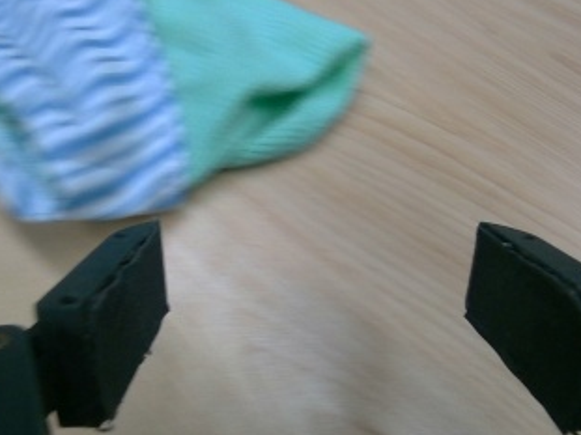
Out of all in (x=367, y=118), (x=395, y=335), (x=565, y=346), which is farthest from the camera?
(x=367, y=118)

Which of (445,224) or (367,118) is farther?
(367,118)

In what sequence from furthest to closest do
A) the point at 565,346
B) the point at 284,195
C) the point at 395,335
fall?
the point at 284,195, the point at 395,335, the point at 565,346

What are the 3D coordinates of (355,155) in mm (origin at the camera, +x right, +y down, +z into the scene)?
(27, -26, 171)

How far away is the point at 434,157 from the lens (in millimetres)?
175

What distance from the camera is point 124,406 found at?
11.5cm

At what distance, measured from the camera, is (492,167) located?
0.176m

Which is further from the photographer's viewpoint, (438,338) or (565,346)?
(438,338)

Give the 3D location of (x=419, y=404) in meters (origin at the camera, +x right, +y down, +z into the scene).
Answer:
(0.040, 0.058, 0.126)

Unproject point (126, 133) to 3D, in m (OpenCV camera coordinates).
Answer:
(-0.058, -0.030, 0.142)

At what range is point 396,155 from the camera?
173 mm

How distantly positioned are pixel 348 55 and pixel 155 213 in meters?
0.106

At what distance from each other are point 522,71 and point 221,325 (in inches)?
7.71

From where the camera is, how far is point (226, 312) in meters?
0.132

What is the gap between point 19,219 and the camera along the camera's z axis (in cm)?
13.9

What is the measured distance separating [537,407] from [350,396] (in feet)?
0.199

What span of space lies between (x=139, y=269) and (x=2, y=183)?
0.287ft

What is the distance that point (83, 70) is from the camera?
150mm

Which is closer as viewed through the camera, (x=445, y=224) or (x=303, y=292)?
(x=303, y=292)

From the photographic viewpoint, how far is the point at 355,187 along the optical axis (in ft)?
0.535

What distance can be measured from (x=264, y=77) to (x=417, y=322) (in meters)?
0.109

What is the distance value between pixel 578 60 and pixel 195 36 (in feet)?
0.659

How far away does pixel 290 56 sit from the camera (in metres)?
0.171
